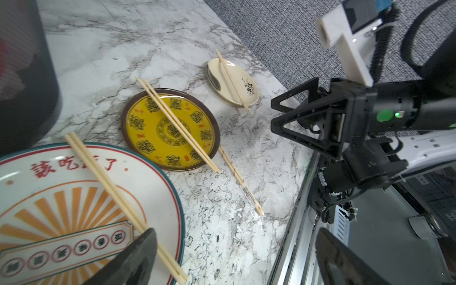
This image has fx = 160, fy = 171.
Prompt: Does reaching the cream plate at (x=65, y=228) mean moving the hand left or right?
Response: left

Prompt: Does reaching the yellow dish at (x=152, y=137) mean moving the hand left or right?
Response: left

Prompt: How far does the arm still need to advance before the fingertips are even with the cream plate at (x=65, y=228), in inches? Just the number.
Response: 1.5

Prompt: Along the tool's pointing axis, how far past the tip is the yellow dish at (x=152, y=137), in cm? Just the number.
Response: 15.5

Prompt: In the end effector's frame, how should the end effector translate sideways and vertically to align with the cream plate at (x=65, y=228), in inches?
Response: 6.2 to the left; 1.7 down

